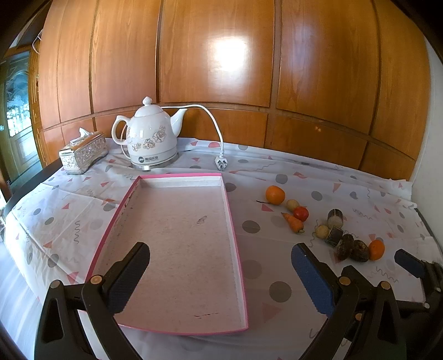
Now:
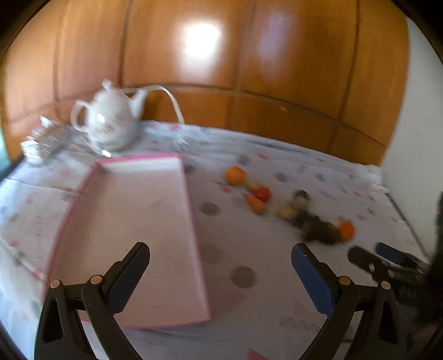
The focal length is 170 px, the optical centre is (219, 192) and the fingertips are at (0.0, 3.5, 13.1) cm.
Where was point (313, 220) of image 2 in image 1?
[346, 239]
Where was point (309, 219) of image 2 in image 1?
[343, 237]
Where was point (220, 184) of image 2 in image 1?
[260, 202]
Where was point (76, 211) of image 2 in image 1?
[116, 222]
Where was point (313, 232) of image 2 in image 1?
[345, 250]
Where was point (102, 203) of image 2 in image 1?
[144, 216]
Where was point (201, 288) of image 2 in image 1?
[240, 300]
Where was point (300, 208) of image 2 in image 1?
[334, 227]
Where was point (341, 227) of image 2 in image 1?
[371, 245]
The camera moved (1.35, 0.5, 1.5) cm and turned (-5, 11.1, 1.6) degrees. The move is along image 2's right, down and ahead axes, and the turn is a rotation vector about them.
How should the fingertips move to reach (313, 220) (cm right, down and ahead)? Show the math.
In image 1: (346, 239)
Lens distortion: too large to triangulate
Estimated depth ≈ 24.3 cm
Right of the camera ≈ 15.1 cm
Down from the camera ≈ 4.5 cm
Offset = (right, down, depth) − fingertips = (15.1, 4.5, 24.3) − (0.0, 3.5, 13.1) = (15.1, 1.0, 11.2) cm
Between the fingers? no
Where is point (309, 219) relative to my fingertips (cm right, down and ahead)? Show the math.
In image 1: (343, 237)
Lens distortion: too large to triangulate
Estimated depth ≈ 25.0 cm
Right of the camera ≈ 14.8 cm
Down from the camera ≈ 4.3 cm
Offset = (right, down, depth) − fingertips = (14.8, 4.3, 25.0) − (0.0, 3.5, 13.1) = (14.8, 0.8, 11.9) cm
Between the fingers? no
